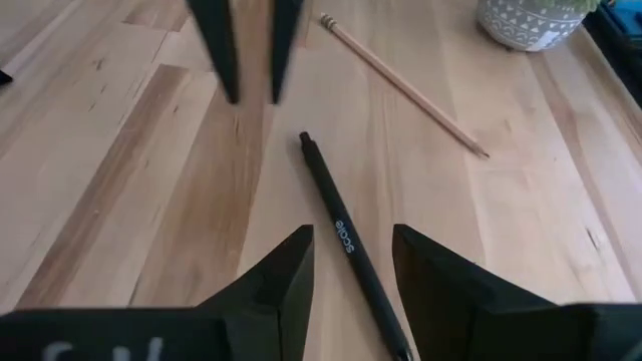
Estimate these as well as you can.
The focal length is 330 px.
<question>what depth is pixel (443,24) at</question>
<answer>about 31.6 cm</answer>
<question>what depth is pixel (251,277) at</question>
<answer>about 6.9 cm</answer>
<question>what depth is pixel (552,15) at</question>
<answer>about 26.2 cm</answer>
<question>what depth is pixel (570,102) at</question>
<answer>about 27.5 cm</answer>
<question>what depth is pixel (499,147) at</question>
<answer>about 23.2 cm</answer>
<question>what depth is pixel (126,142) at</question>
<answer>about 18.8 cm</answer>
